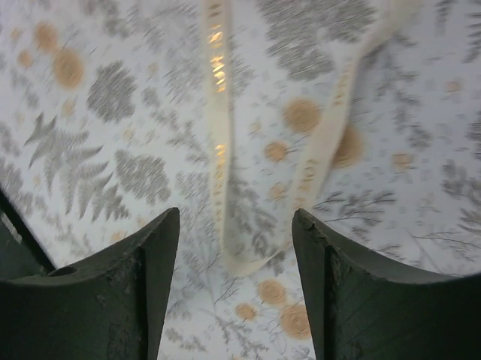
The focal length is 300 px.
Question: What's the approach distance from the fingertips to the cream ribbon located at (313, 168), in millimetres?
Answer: 94 mm

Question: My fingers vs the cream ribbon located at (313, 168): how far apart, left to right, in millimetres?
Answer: 69 mm to the right

